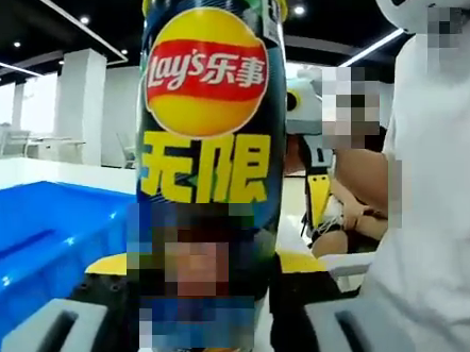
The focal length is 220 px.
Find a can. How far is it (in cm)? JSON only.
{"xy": [212, 106], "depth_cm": 6.6}
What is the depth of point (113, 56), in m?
4.44
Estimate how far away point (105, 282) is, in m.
0.07
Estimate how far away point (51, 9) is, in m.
2.35
